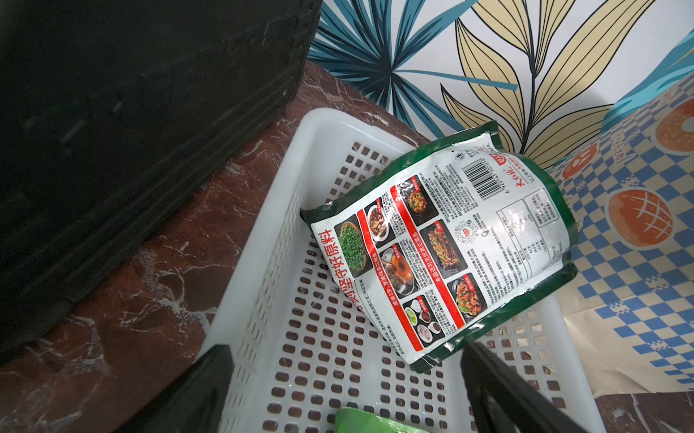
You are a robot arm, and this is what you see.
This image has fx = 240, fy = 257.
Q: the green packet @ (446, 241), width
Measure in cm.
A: 19.9 cm
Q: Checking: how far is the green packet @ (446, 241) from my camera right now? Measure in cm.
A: 21.5 cm
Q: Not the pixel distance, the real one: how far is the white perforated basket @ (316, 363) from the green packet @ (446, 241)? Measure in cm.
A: 14.9 cm
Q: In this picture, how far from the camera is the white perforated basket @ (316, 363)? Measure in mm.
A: 205 mm
